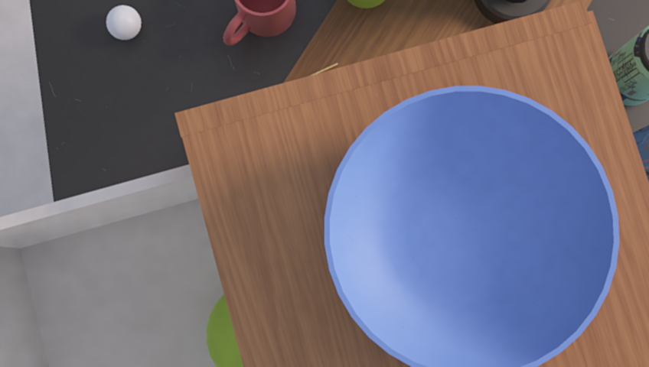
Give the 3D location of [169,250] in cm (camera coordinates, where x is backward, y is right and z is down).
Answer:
(-68.1, -12.0, 5.2)

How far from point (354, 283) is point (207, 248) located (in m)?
0.21

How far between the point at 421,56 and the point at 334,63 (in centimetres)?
52.3

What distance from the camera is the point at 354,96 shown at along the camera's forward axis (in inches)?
20.89

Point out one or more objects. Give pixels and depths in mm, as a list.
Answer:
- bowl (471,230): 518 mm

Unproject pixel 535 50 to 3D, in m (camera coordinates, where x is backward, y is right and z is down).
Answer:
(-0.534, 0.128, -0.080)

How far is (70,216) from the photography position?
1.951 ft

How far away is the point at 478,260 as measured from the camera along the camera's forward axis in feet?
1.69

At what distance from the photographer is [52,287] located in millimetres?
678

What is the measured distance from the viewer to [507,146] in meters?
0.52

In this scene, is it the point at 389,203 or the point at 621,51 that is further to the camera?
the point at 621,51

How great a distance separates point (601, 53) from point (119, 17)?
641mm

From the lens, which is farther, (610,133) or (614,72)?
(614,72)

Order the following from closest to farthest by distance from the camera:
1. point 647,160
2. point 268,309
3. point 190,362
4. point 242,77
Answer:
point 268,309, point 190,362, point 647,160, point 242,77

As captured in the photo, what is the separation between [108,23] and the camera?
102.6 cm

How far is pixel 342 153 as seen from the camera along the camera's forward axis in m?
0.53

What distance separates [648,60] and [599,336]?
48.4 cm

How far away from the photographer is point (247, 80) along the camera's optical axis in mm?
1050
